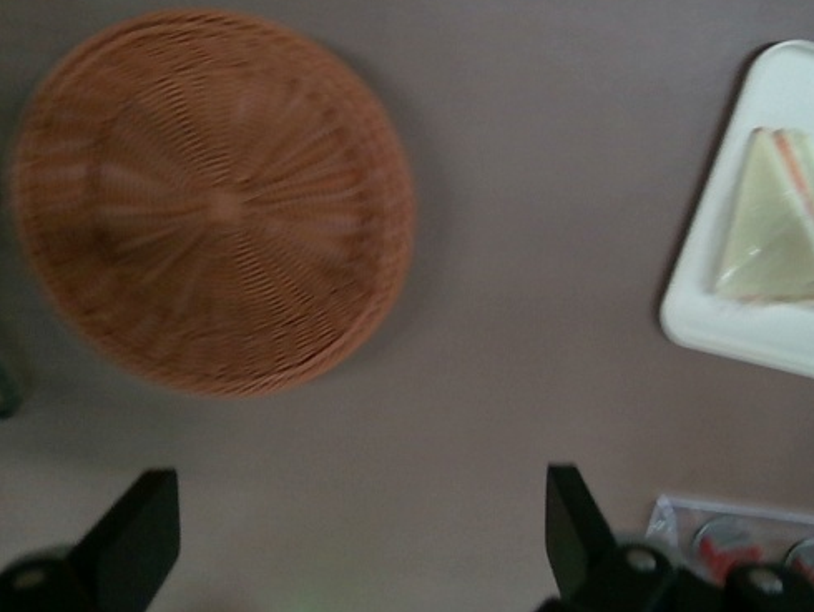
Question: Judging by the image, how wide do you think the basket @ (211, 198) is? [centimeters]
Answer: 29.7 centimeters

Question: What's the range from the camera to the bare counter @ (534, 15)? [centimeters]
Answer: 50.5 centimeters

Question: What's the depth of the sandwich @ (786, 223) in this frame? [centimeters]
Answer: 54.3 centimeters

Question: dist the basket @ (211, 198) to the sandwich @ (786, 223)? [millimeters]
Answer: 475 millimeters

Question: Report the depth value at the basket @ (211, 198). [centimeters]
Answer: 51.0 centimeters

